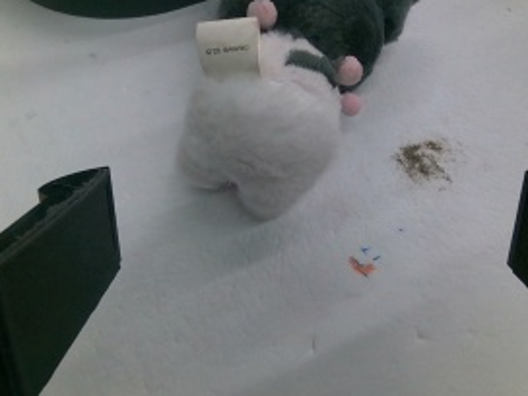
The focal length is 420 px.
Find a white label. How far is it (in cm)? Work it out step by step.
Pixel: (230, 35)
Edge pixels: (198, 52), (256, 45)
Span in pixels = sqrt((256 - 198)^2 + (52 - 45)^2) = 58 px
Physical span: about 1.6 cm
Distance from the camera = focal length * physical span / span in pixels = 420 * 1.6 / 58 = 11.6 cm
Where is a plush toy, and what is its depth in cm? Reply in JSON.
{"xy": [261, 131], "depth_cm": 11.5}
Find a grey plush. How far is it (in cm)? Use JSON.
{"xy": [342, 10], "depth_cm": 14.4}
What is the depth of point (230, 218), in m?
0.154
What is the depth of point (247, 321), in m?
0.135
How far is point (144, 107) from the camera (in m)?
0.179
